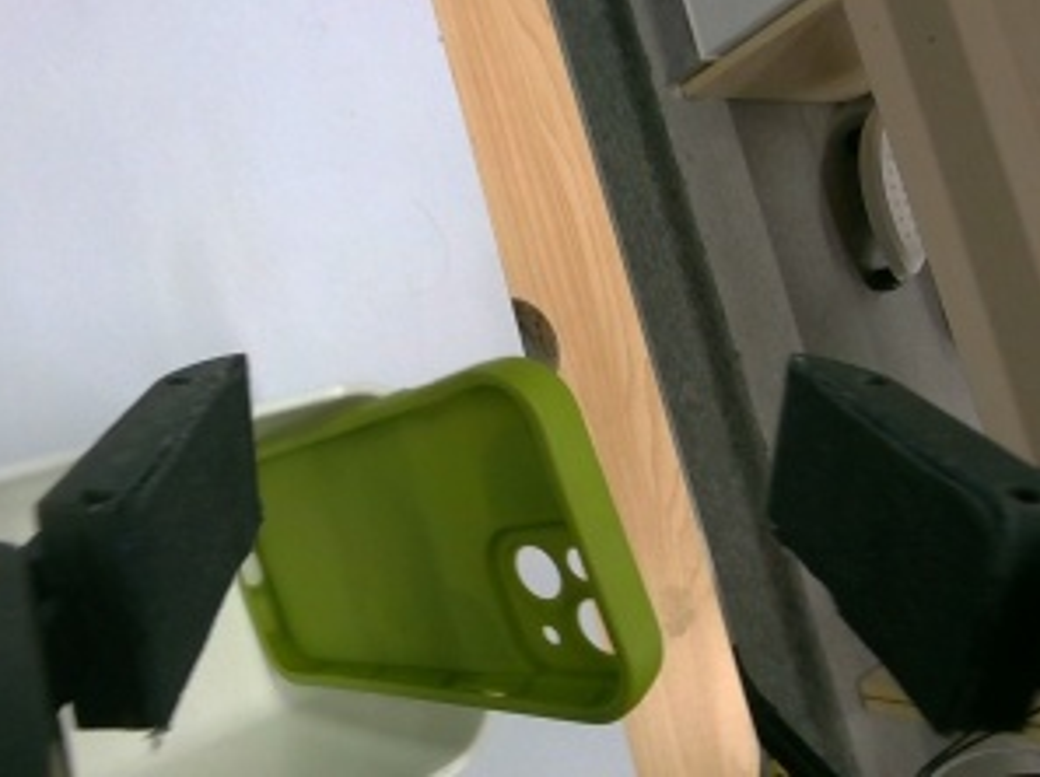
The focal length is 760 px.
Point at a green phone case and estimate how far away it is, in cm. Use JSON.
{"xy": [435, 488], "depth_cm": 17.8}
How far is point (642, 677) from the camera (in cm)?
14.4
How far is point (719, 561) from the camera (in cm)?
126.5
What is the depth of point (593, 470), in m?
0.147
